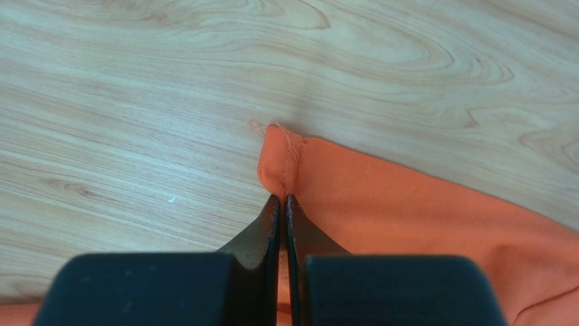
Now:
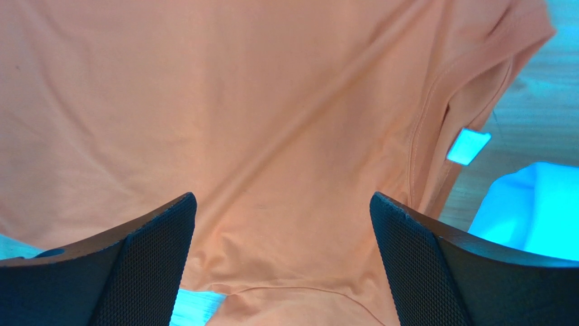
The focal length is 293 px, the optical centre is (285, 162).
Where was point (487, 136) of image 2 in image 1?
out of view
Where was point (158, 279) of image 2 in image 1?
on the gripper
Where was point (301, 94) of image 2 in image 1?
out of view
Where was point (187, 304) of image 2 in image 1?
out of view
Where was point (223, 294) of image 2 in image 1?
out of view
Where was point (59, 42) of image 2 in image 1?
out of view
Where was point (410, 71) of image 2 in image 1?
out of view
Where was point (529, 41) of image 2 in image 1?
out of view
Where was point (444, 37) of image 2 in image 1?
out of view
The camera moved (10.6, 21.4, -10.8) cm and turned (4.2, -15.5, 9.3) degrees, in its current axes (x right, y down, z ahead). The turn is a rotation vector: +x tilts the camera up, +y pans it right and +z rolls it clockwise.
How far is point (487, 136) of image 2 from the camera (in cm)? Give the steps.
Same point in image 1: out of view, so can't triangulate
Estimated depth ≈ 21.8 cm
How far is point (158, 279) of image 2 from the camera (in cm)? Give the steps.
Same point in image 1: it moves with the camera, so can't triangulate
Estimated depth ≈ 10.4 cm
